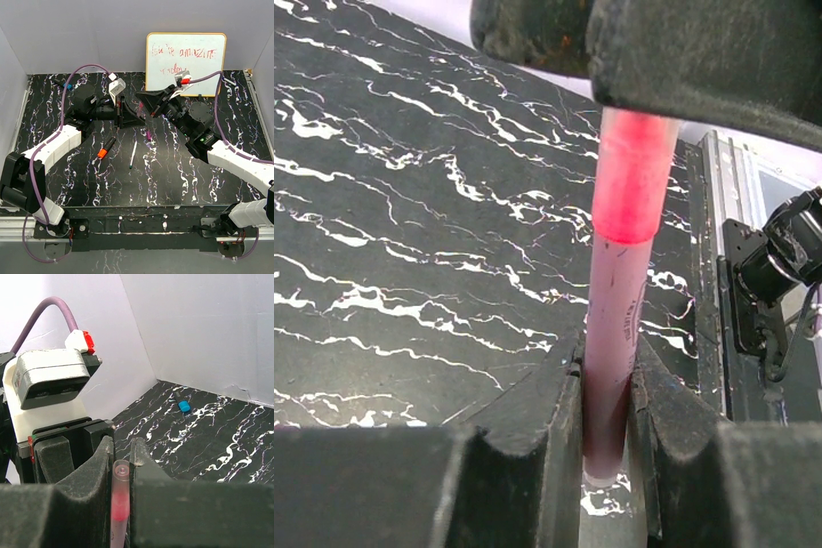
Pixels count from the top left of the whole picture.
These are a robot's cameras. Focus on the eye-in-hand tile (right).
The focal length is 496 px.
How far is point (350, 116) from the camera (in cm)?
48.0
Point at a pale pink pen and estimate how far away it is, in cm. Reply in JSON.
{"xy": [613, 308], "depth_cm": 9.5}
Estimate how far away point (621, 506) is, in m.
0.383
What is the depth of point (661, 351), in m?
0.487
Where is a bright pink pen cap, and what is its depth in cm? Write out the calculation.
Pixel: (636, 171)
Endpoints: (596, 174), (667, 182)
Size in the image = sqrt((667 - 596)**2 + (182 - 174)**2) = 71 px
Physical size ~ 1.1 cm
Distance = focal length * physical size / size in the image = 496 * 1.1 / 71 = 7.7 cm
